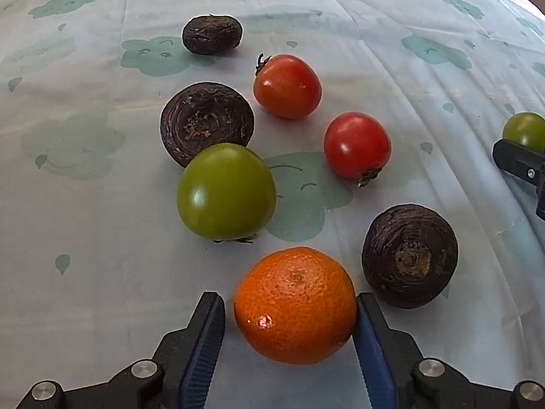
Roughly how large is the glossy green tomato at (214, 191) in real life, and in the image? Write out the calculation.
True size: about 3.6 cm
Endpoints: (177, 191), (276, 191)
Size in the image = 276 - 177 = 99 px
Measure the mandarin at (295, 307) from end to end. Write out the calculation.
True size: about 3.8 cm
Endpoints: (248, 341), (346, 272)
Size in the image = sqrt((346 - 248)^2 + (341 - 272)^2) = 120 px
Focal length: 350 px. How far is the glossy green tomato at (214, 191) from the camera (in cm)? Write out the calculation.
Depth = focal length * true size / size in the image = 350 * 3.6 / 99 = 12.7 cm
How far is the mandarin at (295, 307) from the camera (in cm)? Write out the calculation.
Depth = focal length * true size / size in the image = 350 * 3.8 / 120 = 11.1 cm
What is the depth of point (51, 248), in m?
0.13
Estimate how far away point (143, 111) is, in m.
0.17
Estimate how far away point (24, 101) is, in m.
0.16
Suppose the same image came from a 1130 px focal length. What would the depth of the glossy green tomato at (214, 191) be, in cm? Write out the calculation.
Depth = focal length * true size / size in the image = 1130 * 3.6 / 99 = 41.1 cm
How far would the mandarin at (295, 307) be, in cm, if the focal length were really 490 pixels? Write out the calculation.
Depth = focal length * true size / size in the image = 490 * 3.8 / 120 = 15.5 cm
